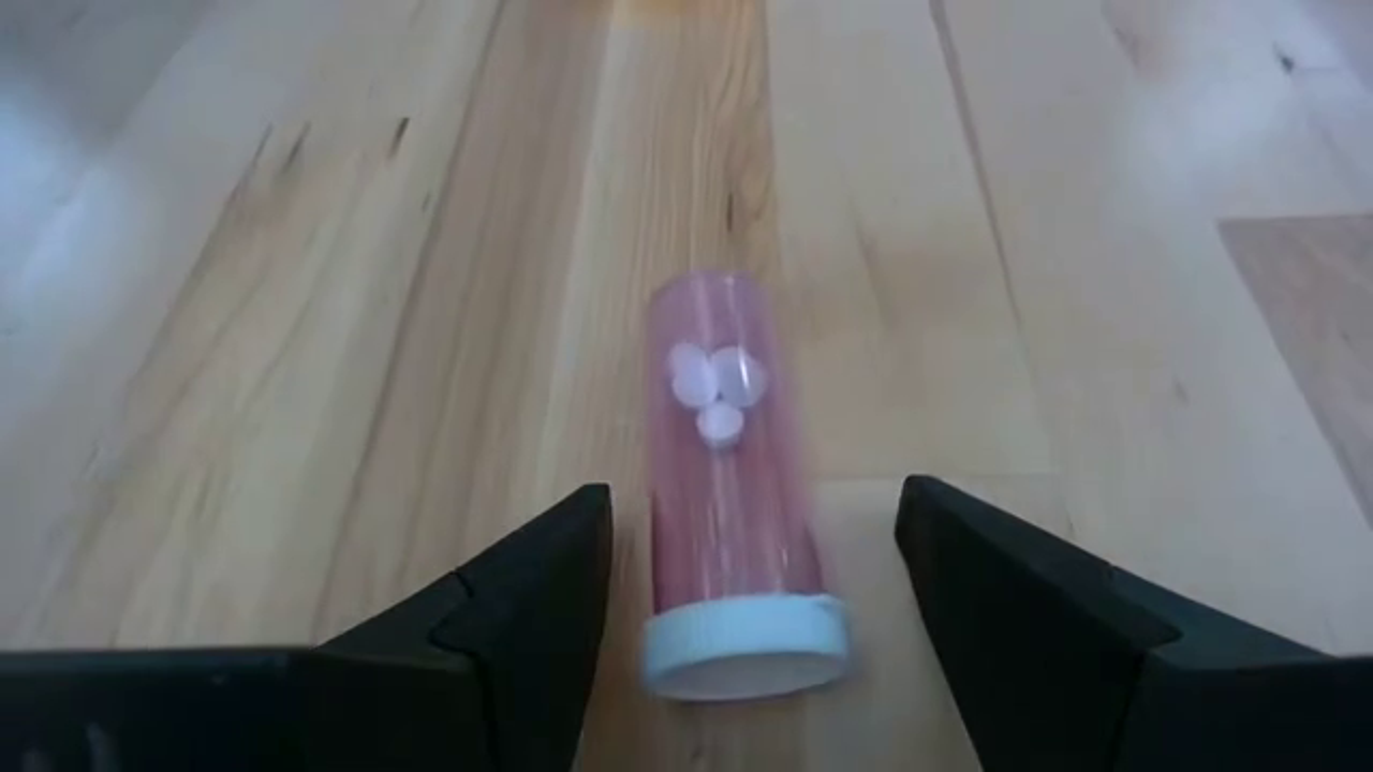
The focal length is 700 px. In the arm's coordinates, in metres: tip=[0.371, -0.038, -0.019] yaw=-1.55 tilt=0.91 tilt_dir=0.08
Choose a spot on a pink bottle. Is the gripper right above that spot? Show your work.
Pink bottle: pixel (730, 483)
Going straight down, the gripper lands at: (757, 513)
Offset right in the image ≈ -0.003 m
Offset up in the image ≈ -0.004 m
Image right, in the arm's axes = (cos(yaw), sin(yaw)) = (cos(-1.55), sin(-1.55)) = (0.021, -1.000)
Image up, in the arm's axes = (-sin(yaw), cos(yaw)) = (1.000, 0.021)
Move = offset right * image right + offset up * image up = -0.003 * (0.021, -1.000) + (-0.004) * (1.000, 0.021) = (-0.004, 0.003) m
Goal = tip + move = (0.371, -0.038) + (-0.004, 0.003) = (0.367, -0.035) m
Distance to move = sqrt((-0.004)^2 + 0.003^2) = 0.005 m
Lined up (within 0.02 m)? 0.005 < 0.02, so yes
